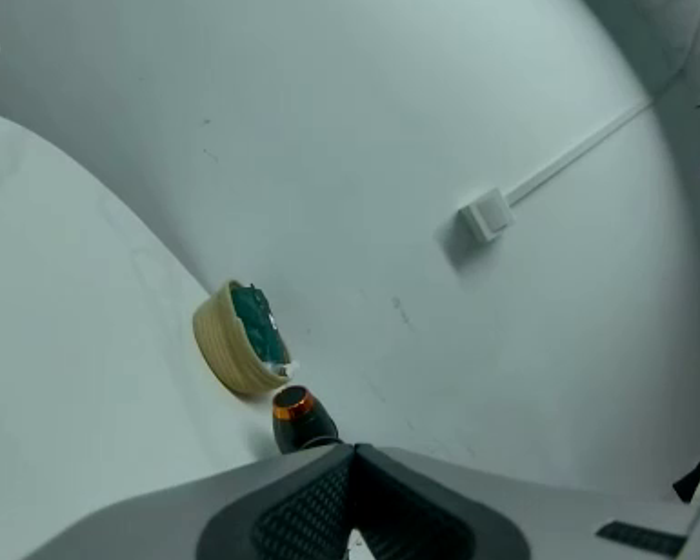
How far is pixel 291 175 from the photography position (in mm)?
558

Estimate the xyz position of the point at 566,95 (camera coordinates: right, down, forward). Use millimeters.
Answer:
(570, -510, 560)

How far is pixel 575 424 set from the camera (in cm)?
63.5

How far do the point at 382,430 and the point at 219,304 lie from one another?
48.0cm

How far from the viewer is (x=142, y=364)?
29.5cm

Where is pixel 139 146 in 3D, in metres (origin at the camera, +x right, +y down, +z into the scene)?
(-0.497, -0.333, 0.536)

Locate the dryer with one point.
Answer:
(299,422)

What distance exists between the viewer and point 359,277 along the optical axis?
580 millimetres

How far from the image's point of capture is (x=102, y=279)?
0.32m

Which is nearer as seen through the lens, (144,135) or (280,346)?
(280,346)

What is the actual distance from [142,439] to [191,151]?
574 millimetres

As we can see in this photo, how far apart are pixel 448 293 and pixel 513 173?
1.061 ft

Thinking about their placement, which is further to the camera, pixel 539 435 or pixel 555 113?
pixel 539 435

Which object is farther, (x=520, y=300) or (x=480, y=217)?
(x=520, y=300)

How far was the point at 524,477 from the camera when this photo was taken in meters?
0.64

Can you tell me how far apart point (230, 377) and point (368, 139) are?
53.5 cm

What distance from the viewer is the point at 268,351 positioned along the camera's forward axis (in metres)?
0.45

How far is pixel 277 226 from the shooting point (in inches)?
22.26
